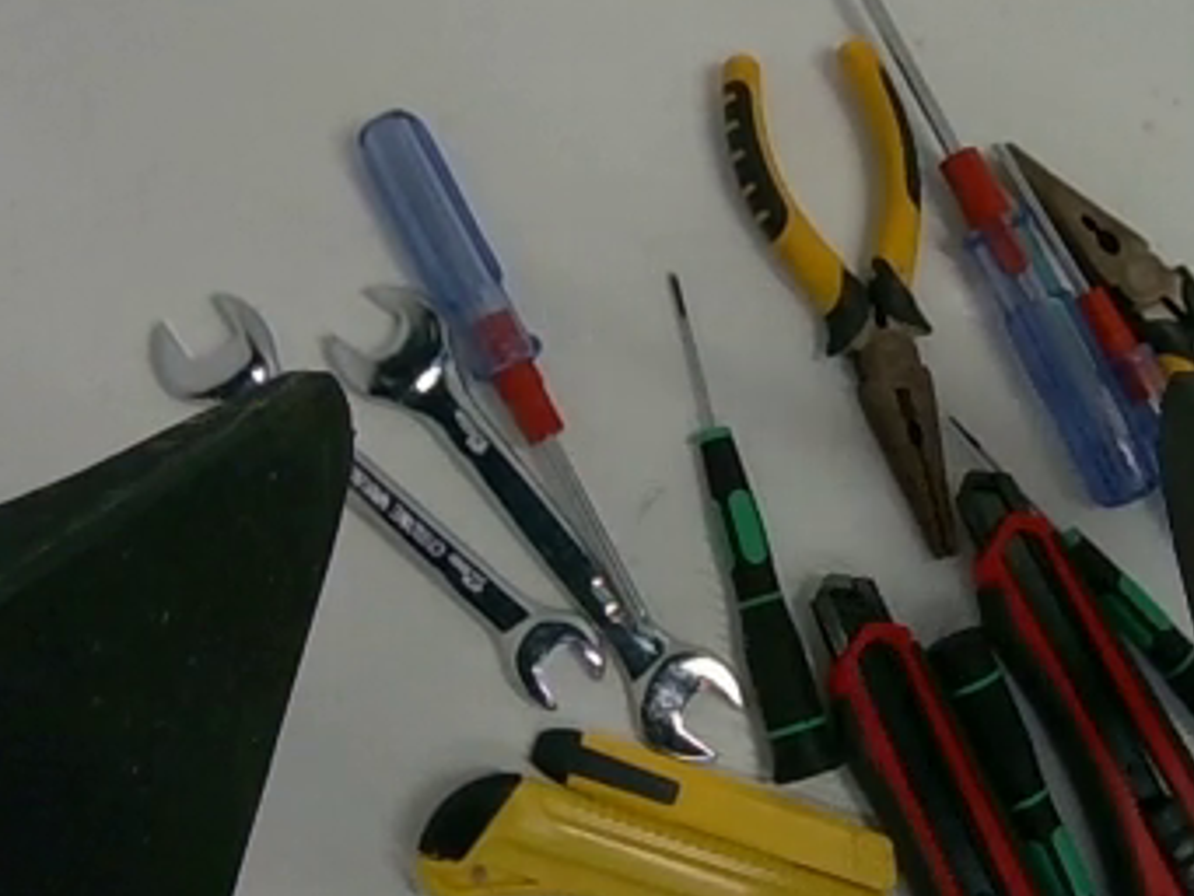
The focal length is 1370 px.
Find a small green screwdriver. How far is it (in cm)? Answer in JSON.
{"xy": [800, 736], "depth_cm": 36.5}
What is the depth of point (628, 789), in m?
0.354
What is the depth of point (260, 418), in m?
0.128
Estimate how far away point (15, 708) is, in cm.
8.8
